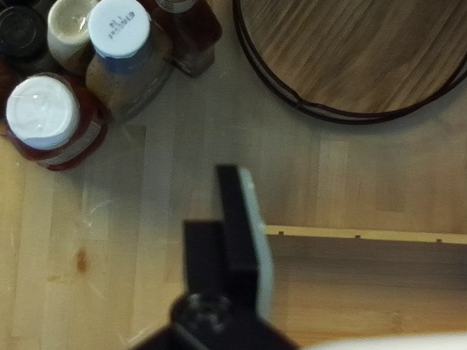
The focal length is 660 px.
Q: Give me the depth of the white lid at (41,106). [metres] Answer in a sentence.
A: The range from the camera to the white lid at (41,106) is 0.494 m.
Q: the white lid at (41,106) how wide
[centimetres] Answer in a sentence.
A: Side to side, the width of the white lid at (41,106) is about 5.5 cm.
